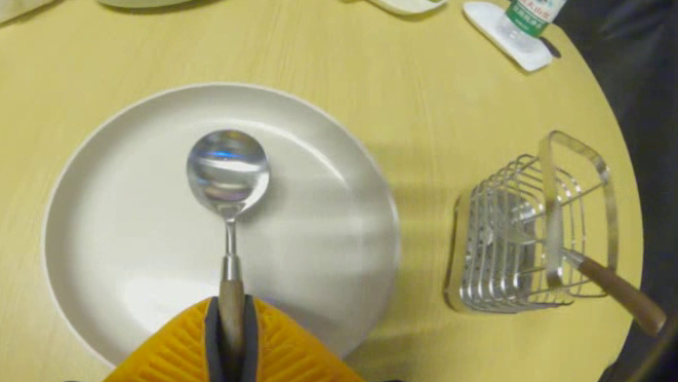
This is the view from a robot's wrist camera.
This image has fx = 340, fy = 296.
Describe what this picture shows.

A gripper with orange fingers holds a spoon by its wooden handle over a large pale plate on a light wooden table, with a wire basket holding another utensil to the right.

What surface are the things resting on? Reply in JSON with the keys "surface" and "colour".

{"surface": "table", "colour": "light yellow wood"}

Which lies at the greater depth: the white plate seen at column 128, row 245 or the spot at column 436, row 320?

The spot at column 436, row 320 is more distant.

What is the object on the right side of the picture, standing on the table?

It is a metal wire basket with a wooden-handled utensil in it.

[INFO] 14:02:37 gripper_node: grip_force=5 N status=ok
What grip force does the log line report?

The log line reports a grip force of 5 N.

